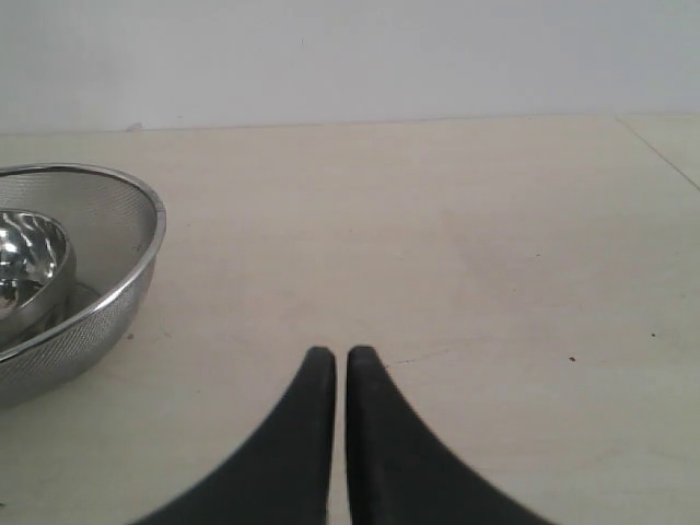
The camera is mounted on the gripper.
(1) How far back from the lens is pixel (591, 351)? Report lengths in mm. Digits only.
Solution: 339
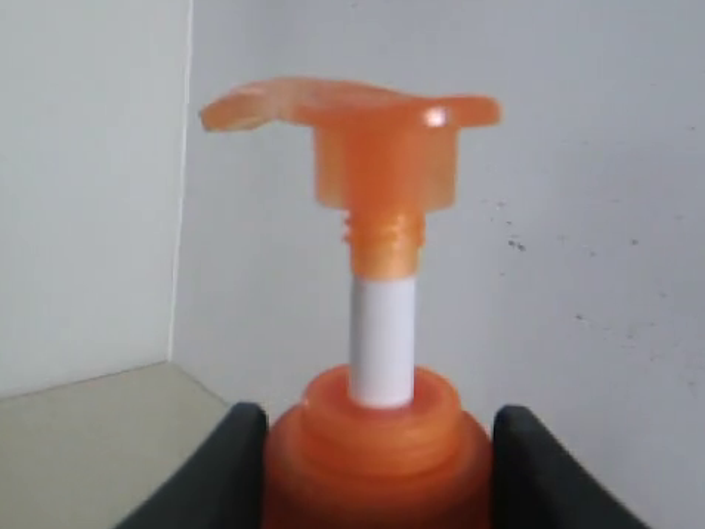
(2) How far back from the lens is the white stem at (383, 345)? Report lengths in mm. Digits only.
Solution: 99
